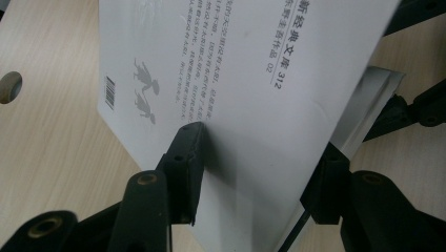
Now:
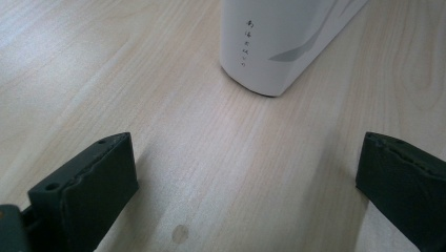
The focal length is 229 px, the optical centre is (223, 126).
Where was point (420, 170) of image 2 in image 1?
on the gripper
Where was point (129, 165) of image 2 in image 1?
on the gripper
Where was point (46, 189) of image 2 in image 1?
on the gripper
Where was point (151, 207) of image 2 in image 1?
out of view
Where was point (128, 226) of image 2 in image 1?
out of view
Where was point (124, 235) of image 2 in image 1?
out of view
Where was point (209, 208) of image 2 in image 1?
out of view
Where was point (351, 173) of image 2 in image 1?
out of view
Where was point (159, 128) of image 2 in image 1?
out of view
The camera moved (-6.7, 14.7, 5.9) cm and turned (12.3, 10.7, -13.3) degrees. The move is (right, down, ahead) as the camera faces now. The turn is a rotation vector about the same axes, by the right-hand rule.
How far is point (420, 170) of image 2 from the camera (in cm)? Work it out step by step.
In image 1: it moves with the camera, so can't triangulate
Depth ≈ 6.0 cm
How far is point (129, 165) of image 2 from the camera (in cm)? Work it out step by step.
In image 1: it moves with the camera, so can't triangulate
Depth ≈ 7.9 cm
